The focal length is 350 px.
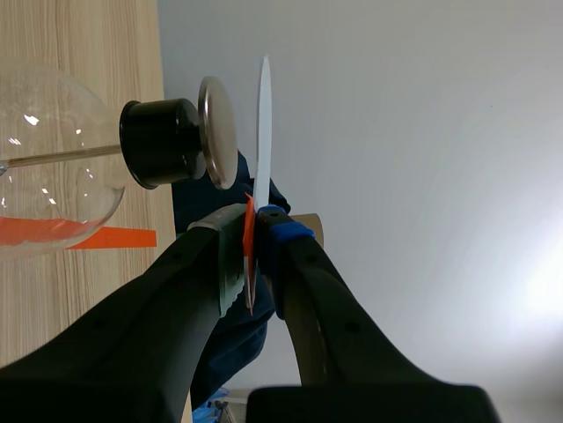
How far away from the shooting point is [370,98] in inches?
35.99

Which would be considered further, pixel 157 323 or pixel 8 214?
pixel 8 214

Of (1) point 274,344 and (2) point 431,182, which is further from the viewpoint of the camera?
(1) point 274,344

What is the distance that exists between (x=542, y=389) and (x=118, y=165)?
8.826 feet

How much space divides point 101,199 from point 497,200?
1226 millimetres

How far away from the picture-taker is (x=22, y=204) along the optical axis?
0.438 feet

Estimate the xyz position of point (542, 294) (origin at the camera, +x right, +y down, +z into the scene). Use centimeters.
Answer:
(107.0, 35.7, 142.3)

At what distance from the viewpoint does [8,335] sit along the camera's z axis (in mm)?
206

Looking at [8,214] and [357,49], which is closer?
[8,214]

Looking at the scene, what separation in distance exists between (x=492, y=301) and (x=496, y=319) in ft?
0.50

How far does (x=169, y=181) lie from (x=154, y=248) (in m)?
0.28

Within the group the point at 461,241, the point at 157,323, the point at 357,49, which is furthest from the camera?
the point at 461,241

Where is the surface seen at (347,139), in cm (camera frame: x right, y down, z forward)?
(17.2, -19.8, 97.7)

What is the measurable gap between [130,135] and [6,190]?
0.164 feet

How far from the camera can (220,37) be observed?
811 mm

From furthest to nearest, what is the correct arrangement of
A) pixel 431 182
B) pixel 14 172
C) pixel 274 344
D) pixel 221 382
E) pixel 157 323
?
pixel 274 344 → pixel 431 182 → pixel 221 382 → pixel 14 172 → pixel 157 323

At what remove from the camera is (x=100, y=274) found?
0.987 ft

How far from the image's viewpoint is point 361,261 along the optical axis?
127.8 cm

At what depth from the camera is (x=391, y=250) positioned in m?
1.25

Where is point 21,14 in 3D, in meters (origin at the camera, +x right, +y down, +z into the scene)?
(-0.193, -0.141, 0.247)

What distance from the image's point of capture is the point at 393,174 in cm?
104.8

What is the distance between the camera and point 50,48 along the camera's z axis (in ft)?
0.89
